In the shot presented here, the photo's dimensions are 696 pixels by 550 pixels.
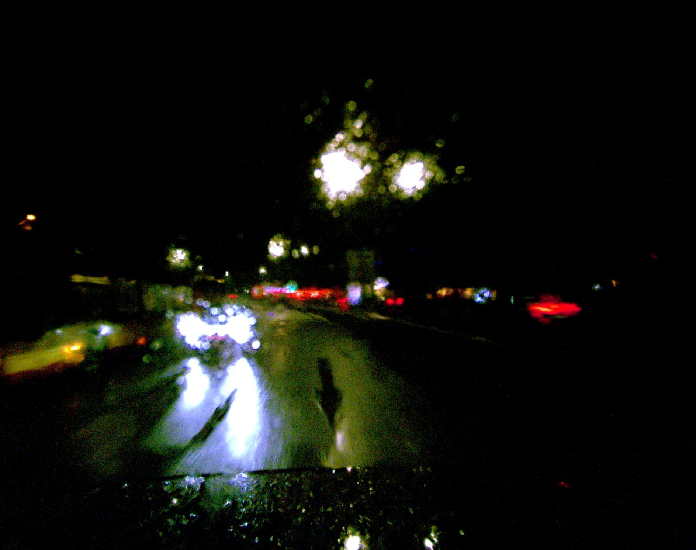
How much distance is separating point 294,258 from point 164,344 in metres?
55.1

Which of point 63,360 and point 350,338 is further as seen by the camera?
point 350,338

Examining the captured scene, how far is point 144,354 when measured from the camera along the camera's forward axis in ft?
30.0

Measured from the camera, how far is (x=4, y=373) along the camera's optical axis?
15.2 feet

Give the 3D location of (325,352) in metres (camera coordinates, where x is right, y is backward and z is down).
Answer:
(-0.79, -10.30, 2.42)

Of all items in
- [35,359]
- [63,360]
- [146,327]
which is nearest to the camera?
[35,359]

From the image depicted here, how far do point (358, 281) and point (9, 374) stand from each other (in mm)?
23413

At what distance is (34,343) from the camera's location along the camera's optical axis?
17.3 feet

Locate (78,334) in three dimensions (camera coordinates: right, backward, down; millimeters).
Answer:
(-5713, -6383, 1232)

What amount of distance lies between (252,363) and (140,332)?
356 centimetres

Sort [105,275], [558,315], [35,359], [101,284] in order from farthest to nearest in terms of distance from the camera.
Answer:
1. [558,315]
2. [101,284]
3. [105,275]
4. [35,359]

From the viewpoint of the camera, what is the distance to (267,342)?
1259 centimetres

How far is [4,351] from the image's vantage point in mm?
4694

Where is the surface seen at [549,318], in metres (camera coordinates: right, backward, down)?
(8.56, -15.57, 1.94)

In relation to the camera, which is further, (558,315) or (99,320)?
(558,315)

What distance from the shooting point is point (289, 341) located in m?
12.7

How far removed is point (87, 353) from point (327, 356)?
581 cm

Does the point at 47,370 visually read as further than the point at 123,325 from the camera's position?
No

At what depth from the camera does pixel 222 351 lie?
959 centimetres

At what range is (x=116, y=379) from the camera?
6.86 m

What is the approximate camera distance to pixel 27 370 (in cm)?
503

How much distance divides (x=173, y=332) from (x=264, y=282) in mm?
64206

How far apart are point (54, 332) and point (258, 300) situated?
233ft
